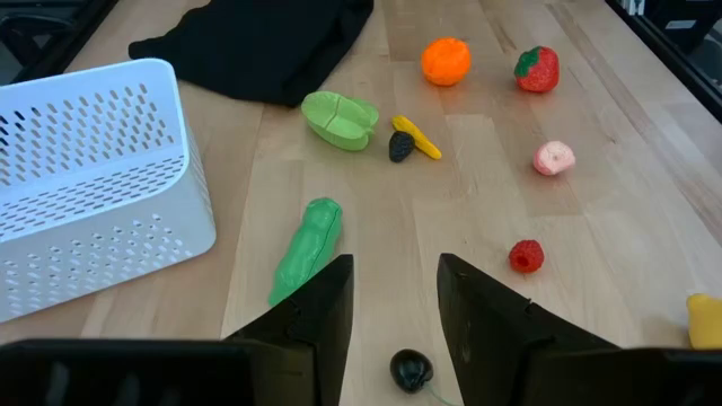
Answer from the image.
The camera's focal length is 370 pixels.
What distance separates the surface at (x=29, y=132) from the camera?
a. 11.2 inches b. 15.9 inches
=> a
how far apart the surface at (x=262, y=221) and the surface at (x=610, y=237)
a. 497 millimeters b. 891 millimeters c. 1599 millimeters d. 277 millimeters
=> d
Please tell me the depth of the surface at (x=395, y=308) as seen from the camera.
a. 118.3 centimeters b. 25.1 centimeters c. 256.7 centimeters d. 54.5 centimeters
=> b
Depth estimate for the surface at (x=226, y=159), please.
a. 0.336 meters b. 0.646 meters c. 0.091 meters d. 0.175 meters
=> a
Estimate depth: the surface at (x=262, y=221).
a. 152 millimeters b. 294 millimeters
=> b
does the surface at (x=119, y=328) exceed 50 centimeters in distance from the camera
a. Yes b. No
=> b
